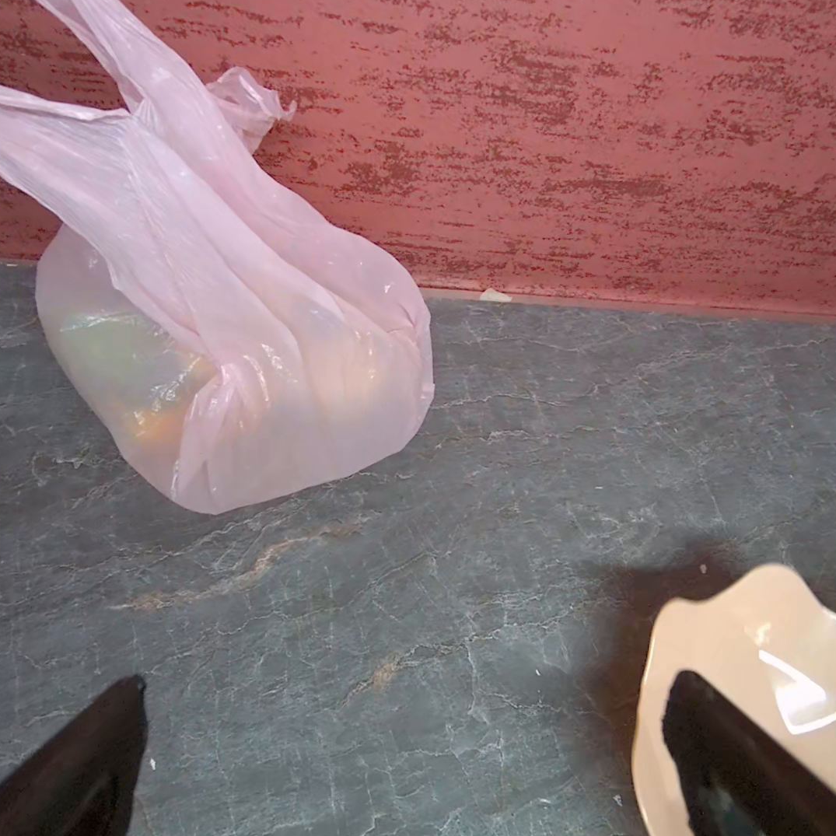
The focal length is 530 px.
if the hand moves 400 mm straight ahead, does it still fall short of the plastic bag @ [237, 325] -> nope
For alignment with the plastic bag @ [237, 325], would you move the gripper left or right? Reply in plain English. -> Relative to the end effector, the plastic bag @ [237, 325] falls on the left.
